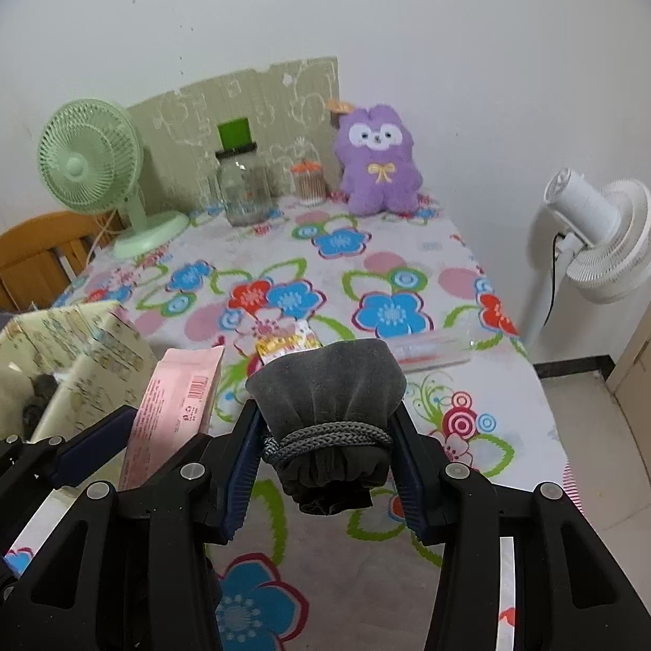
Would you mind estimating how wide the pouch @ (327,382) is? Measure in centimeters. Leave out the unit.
4.3

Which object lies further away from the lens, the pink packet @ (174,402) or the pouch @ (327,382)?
pink packet

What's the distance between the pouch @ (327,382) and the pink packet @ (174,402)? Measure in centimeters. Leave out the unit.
8.6

